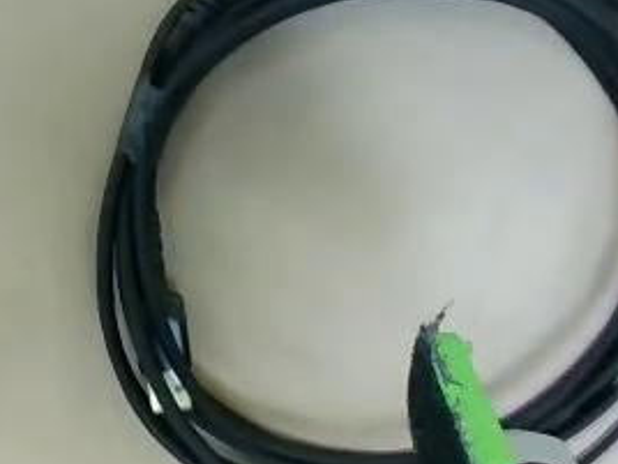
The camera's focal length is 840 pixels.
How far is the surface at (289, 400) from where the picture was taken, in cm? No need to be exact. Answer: Maybe 24cm.
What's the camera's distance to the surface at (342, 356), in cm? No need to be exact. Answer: I'd estimate 24cm.
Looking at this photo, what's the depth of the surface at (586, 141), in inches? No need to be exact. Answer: It's about 9in away.
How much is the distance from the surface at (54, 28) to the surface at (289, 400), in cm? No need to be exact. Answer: Straight line: 13cm.
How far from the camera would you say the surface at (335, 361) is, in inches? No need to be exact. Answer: I'd say 10in.
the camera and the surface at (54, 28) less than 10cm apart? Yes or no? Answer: No.
